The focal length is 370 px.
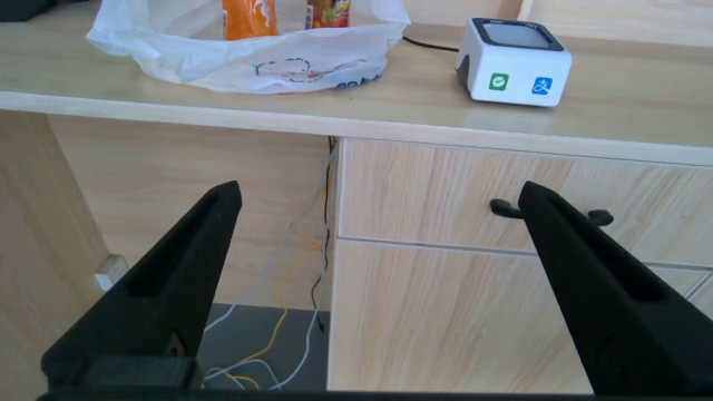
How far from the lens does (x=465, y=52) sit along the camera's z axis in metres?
0.424

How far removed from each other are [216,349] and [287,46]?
1061mm

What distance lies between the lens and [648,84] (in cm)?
44.5

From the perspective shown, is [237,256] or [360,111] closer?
[360,111]

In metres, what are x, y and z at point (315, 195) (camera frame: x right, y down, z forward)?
(-0.103, -0.037, 0.962)

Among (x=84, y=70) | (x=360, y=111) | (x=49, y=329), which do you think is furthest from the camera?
(x=49, y=329)

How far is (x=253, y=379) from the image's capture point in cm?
109.6

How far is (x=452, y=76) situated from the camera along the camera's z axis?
0.446 m

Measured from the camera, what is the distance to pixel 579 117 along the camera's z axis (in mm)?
374

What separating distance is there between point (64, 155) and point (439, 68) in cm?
99.2

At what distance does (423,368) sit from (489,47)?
0.509 meters

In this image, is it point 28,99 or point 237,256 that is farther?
point 237,256

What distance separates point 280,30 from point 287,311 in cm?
95.9

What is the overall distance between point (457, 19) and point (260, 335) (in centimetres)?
104.3

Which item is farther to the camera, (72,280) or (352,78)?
(72,280)

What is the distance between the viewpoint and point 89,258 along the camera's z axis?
1.069 metres

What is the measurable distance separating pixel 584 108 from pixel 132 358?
453mm

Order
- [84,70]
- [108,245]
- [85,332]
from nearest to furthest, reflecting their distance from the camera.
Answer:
[85,332]
[84,70]
[108,245]

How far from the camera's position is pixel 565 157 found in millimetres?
363

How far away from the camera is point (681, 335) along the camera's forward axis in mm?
71

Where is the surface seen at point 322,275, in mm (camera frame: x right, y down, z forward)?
(-102, 209, 1154)

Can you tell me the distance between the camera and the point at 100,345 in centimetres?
6.6

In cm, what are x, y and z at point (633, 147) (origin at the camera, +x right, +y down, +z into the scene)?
(27.1, -6.1, 35.1)
